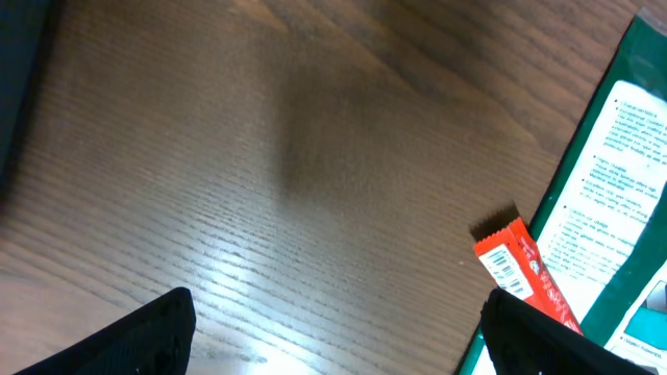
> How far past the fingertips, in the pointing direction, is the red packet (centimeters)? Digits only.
8.5
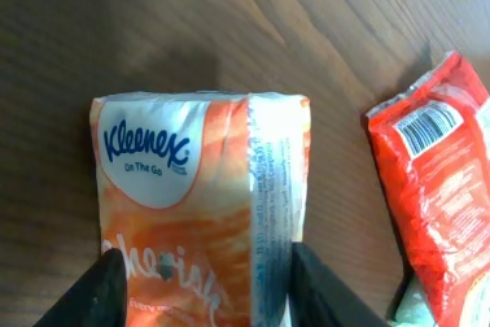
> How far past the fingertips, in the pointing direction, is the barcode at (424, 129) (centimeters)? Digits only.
14.0
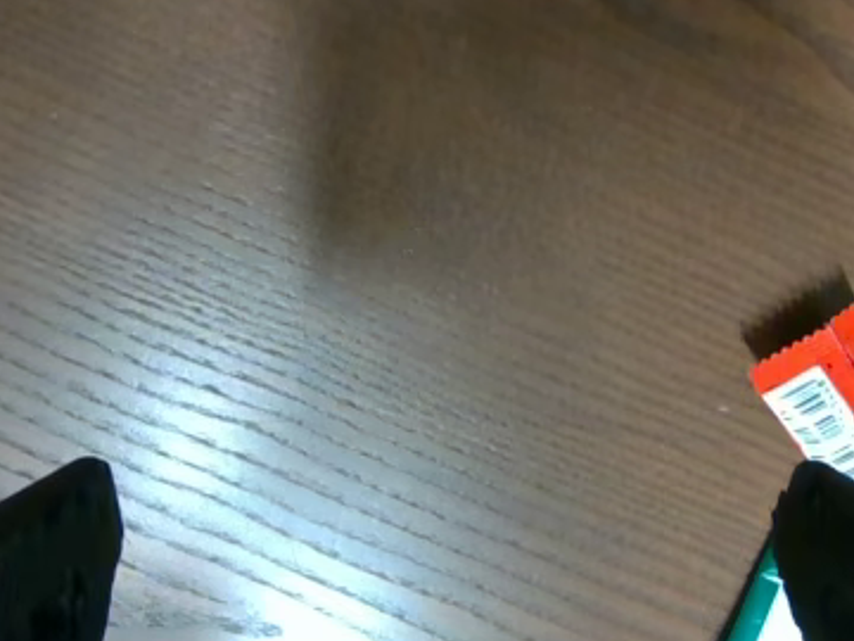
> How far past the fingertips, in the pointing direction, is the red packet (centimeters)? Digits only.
8.4
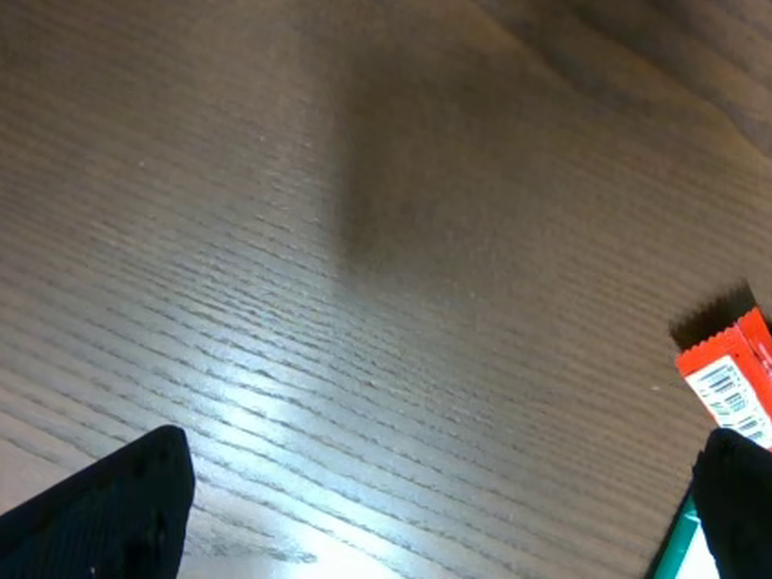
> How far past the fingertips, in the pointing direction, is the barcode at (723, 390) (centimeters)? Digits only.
8.2
